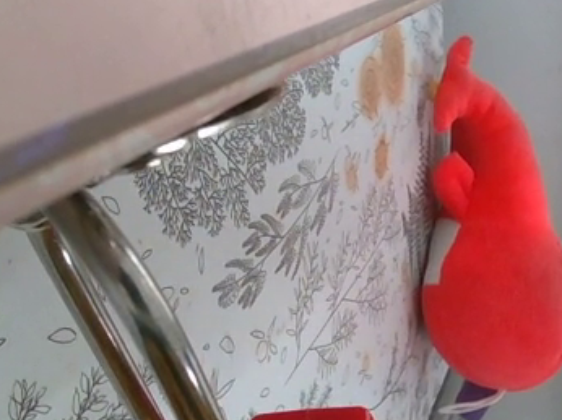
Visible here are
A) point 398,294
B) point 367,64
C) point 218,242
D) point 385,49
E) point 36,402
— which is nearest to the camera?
point 36,402

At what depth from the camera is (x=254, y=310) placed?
21.9cm

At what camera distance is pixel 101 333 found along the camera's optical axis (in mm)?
78

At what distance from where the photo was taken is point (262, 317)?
224 millimetres

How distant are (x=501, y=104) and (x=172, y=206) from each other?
0.980 feet

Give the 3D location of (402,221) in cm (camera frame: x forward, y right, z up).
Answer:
(37.8, 7.1, -0.7)

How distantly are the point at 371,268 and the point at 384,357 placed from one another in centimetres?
5.8

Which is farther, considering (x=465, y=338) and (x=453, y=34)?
(x=453, y=34)

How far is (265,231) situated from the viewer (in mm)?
226

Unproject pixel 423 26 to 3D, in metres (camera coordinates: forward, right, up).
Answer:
(0.408, 0.089, 0.113)

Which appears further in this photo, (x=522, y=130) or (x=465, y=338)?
(x=522, y=130)

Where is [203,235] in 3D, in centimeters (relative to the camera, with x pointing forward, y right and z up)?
(19.2, -2.3, -0.8)

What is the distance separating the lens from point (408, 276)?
15.41 inches

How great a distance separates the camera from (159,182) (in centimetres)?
17.3

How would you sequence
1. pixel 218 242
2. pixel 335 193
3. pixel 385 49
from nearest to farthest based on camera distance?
pixel 218 242, pixel 335 193, pixel 385 49

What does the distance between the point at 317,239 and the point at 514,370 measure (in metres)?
0.196

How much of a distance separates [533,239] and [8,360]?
0.341 metres

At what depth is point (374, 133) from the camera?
12.94 inches

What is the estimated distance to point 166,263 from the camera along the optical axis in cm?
17.5

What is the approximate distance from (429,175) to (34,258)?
33.4 centimetres

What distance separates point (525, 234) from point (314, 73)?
8.06 inches

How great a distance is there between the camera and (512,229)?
1.300 feet

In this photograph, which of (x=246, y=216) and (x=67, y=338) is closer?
(x=67, y=338)
